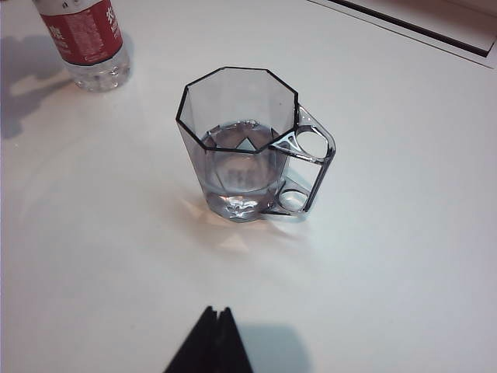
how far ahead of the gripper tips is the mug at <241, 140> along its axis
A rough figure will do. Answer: Still 0.19 meters.
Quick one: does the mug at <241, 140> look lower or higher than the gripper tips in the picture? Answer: In the picture, the mug at <241, 140> appears higher than the gripper tips.
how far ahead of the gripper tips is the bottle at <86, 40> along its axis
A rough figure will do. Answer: Still 0.28 meters.
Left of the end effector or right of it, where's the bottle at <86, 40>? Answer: Hmm, left.
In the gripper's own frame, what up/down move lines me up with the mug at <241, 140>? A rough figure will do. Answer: Shift 0.03 meters down.
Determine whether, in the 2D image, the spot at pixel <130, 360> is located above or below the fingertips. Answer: The spot at pixel <130, 360> appears below the fingertips in the 2D image.
